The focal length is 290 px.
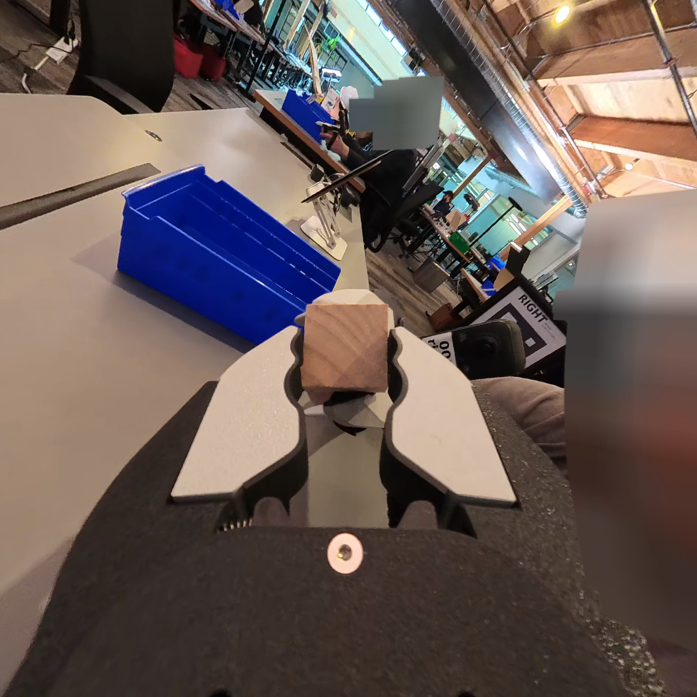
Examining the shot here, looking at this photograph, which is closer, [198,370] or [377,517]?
[198,370]

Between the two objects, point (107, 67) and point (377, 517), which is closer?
point (377, 517)

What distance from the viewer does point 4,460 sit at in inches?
7.98

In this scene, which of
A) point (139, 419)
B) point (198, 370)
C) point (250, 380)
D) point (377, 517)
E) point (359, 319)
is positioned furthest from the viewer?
point (377, 517)

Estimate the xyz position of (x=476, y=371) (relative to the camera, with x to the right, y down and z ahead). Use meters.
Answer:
(0.103, 0.019, 0.236)

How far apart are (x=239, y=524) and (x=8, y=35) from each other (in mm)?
3240

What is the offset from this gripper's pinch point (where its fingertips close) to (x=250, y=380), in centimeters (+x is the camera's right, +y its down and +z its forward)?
(-3.0, 1.8, -5.1)

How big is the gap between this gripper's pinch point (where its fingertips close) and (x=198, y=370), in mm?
270

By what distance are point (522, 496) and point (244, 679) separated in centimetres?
5.8

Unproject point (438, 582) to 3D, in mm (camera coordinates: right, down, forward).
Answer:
(14, 37, 46)

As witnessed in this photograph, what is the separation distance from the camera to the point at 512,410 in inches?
16.98

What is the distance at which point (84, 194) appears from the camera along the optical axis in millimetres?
402

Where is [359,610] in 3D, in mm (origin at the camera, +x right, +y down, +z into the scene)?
(2, 39, 43)

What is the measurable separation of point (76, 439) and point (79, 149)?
1.574ft

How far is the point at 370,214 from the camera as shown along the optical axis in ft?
6.930

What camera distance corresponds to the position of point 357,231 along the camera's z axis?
140.8 cm

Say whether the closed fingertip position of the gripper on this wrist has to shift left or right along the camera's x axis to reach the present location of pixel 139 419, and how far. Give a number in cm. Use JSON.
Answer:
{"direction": "left", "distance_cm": 19.4}

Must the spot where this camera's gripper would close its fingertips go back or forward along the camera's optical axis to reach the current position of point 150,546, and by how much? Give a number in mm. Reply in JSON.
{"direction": "back", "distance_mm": 91}

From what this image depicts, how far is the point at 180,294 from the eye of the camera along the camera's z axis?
1.228 feet

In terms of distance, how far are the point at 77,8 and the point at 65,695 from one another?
4378 mm

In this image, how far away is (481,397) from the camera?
0.089m

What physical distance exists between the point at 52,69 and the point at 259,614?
3.091m

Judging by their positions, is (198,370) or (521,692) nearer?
(521,692)

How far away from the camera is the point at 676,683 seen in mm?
230

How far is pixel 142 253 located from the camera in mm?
340

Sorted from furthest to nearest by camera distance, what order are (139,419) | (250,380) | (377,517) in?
(377,517), (139,419), (250,380)

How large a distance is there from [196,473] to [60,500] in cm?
23.7
